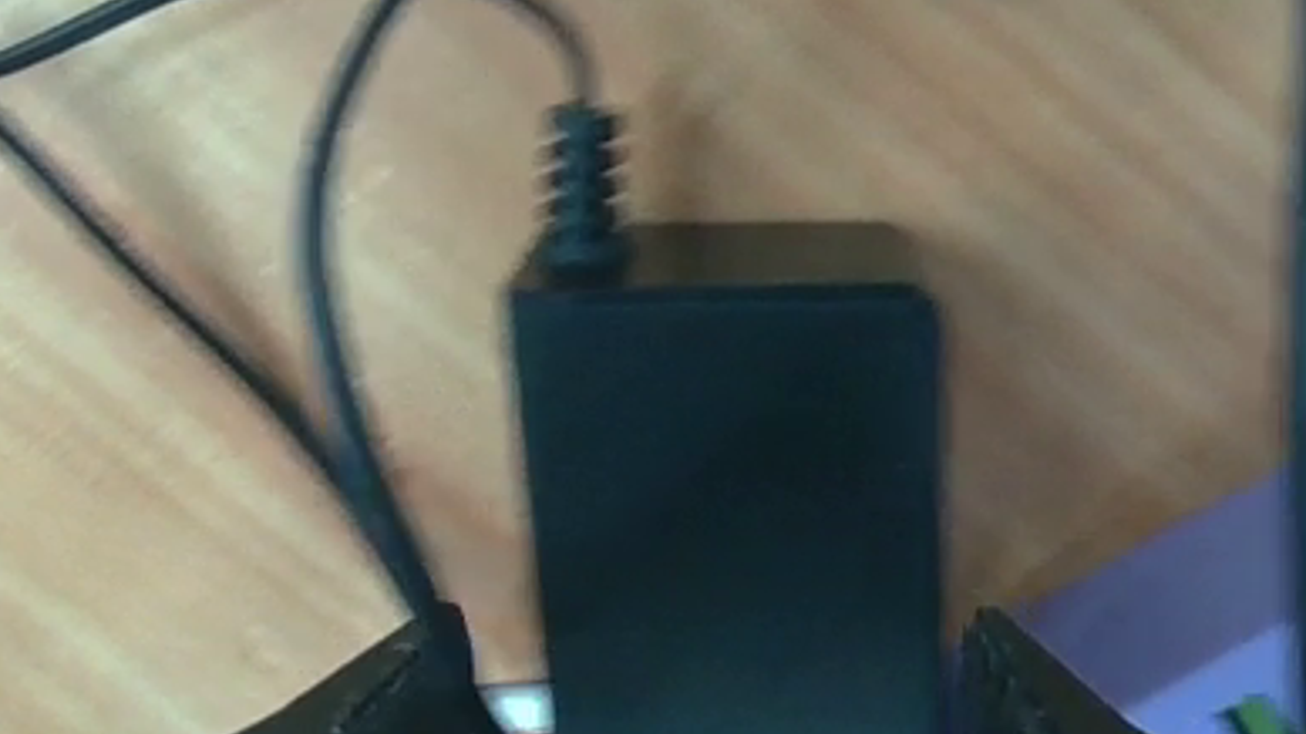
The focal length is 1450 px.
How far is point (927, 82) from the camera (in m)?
0.16
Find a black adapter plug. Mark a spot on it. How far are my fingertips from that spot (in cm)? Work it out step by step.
Where the fingertips would meet: pixel (712, 636), depth ≈ 14.9 cm
Black adapter plug: pixel (728, 345), depth ≈ 14.1 cm
Ahead = object depth - fingertip depth = 14.1 - 14.9 = -0.8 cm
Right of the fingertips ≈ 0.2 cm
Down from the fingertips ≈ -2.9 cm
Total distance = sqrt(ahead^2 + right^2 + down^2) = sqrt((-0.8)^2 + 0.2^2 + (-2.9)^2) = 3.0 cm
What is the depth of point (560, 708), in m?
0.15
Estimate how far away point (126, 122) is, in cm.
16.5
